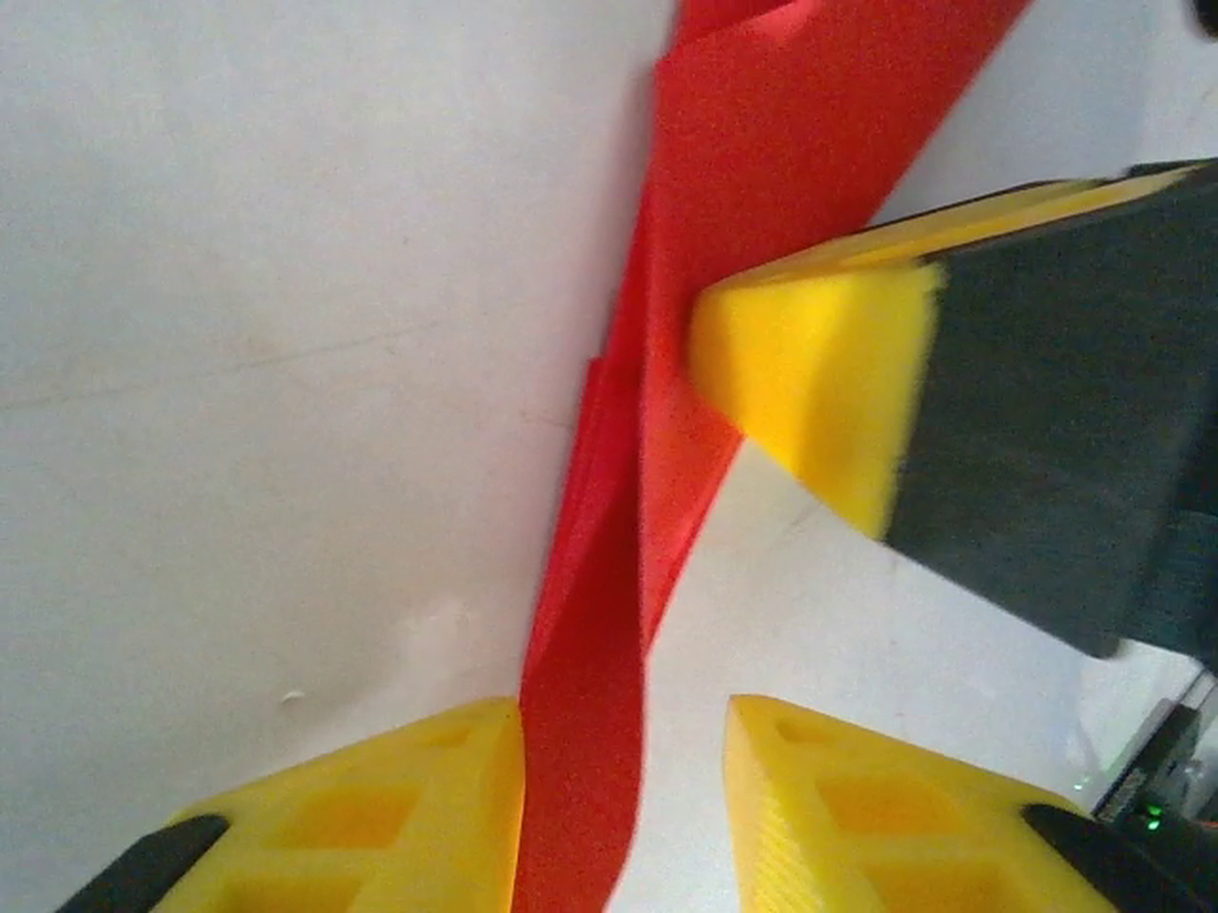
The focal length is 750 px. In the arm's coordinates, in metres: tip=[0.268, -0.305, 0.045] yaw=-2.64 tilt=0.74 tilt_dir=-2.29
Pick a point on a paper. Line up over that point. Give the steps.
Paper: pixel (609, 628)
Where the gripper would land: (504, 655)
Offset right in the picture: about 0.018 m
Offset up in the picture: about -0.001 m
Picture right, in the arm's axes = (cos(yaw), sin(yaw)) = (cos(-2.64), sin(-2.64)) = (-0.877, -0.481)
Picture up, in the arm's axes = (-sin(yaw), cos(yaw)) = (0.481, -0.877)
Move = offset right * picture right + offset up * picture up = 0.018 * (-0.877, -0.481) + (-0.001) * (0.481, -0.877) = (-0.016, -0.008) m
New position = tip + move = (0.268, -0.305) + (-0.016, -0.008) = (0.252, -0.313) m
Length of the move = sqrt((-0.016)^2 + (-0.008)^2) = 0.018 m
Lined up already (within 0.02 m)? 0.018 < 0.02, so yes
